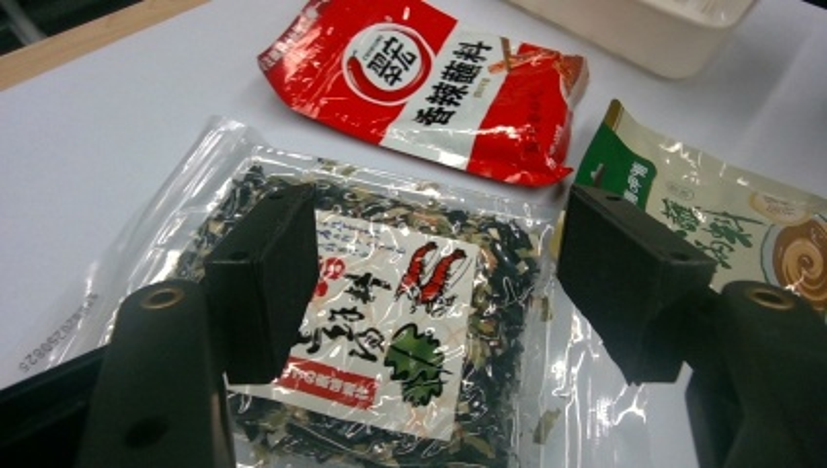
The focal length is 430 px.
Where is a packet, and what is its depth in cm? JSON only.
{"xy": [451, 94], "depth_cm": 29.9}
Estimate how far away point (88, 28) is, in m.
0.357
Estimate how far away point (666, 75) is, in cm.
32.9
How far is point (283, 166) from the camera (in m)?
0.252
